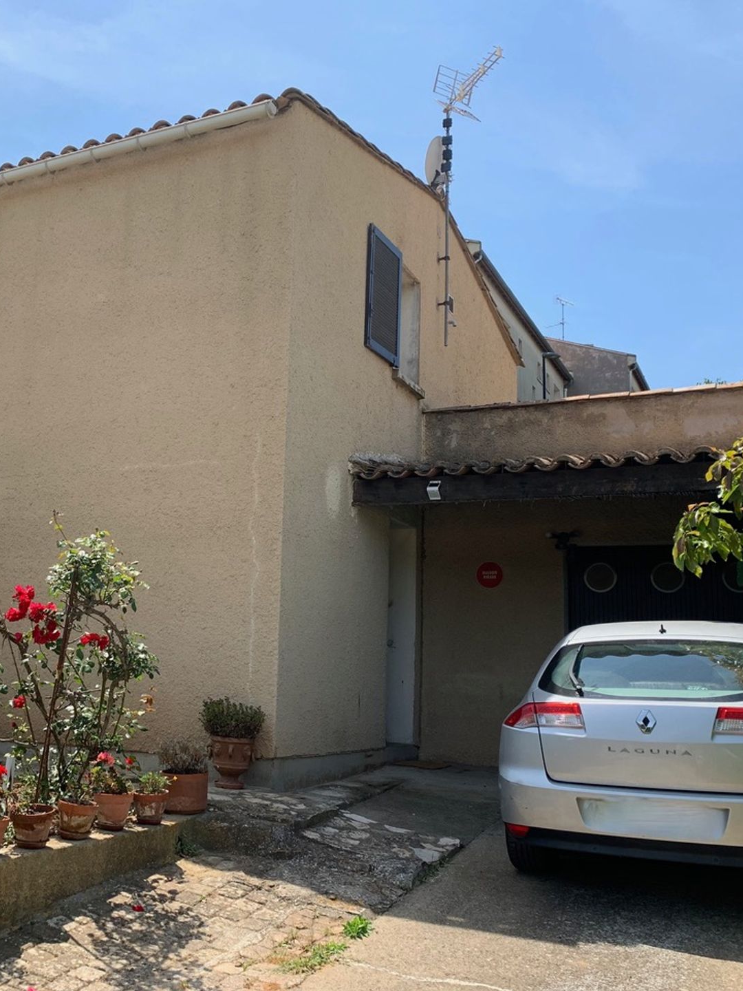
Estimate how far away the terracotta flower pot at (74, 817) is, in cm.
567.2
